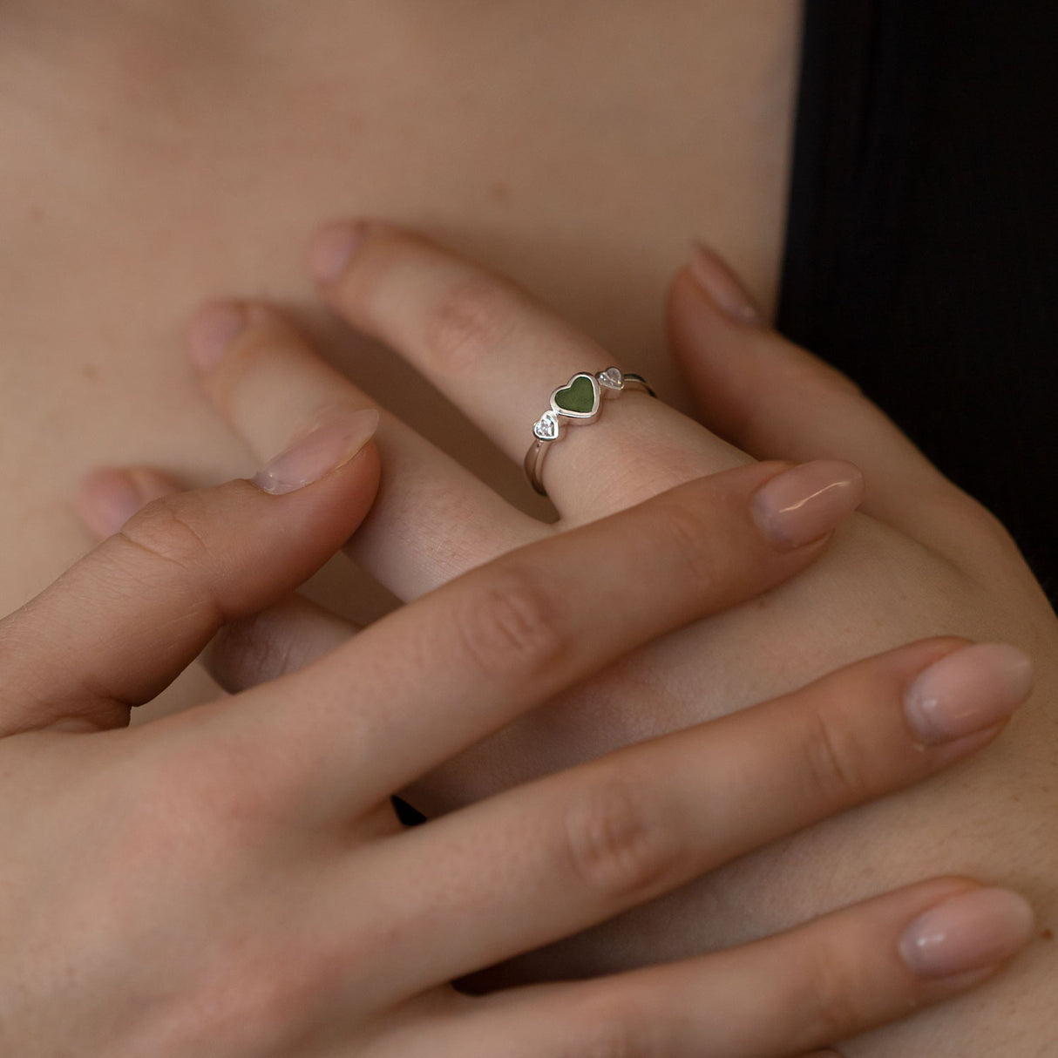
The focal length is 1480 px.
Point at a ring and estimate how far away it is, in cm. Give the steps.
Pixel: (576, 411)
Edge pixels: (525, 460), (619, 370)
Size in pixels = √((619 − 525)² + (460 − 370)²) = 130 px
True size ≈ 1.7 cm
Distance = focal length × true size ÷ size in pixels = 1480 × 1.7 ÷ 130 = 19.4 cm
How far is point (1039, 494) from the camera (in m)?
0.228
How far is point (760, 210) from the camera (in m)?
0.232
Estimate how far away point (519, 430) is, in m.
0.197
